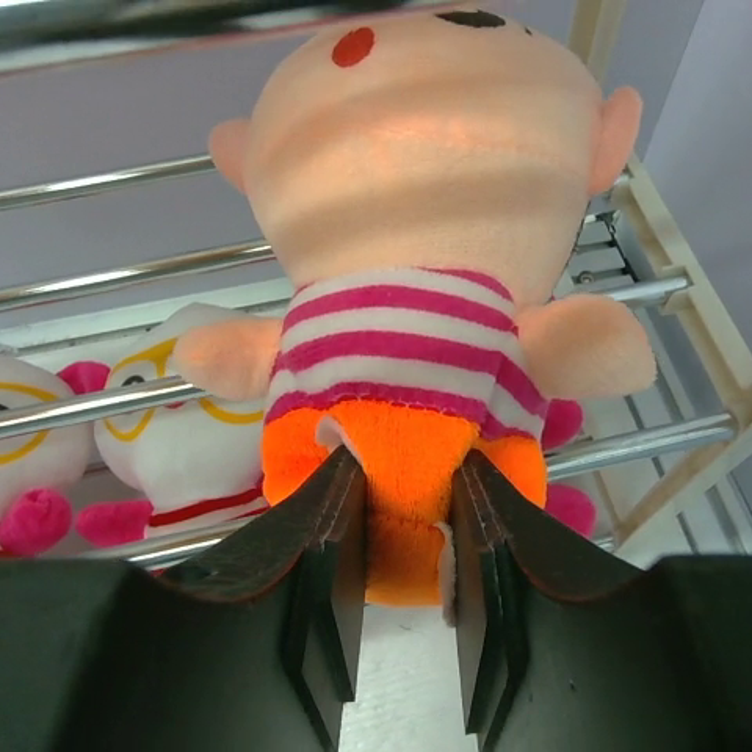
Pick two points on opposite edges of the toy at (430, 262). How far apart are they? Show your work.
True size ~ 12.4 cm
Edges: (263, 438), (597, 87)
Size in pixels = sqrt((597 - 263)**2 + (438 - 87)**2) = 485 px
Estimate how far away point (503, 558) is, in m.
0.08
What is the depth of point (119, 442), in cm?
31.4
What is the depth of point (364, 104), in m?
0.14
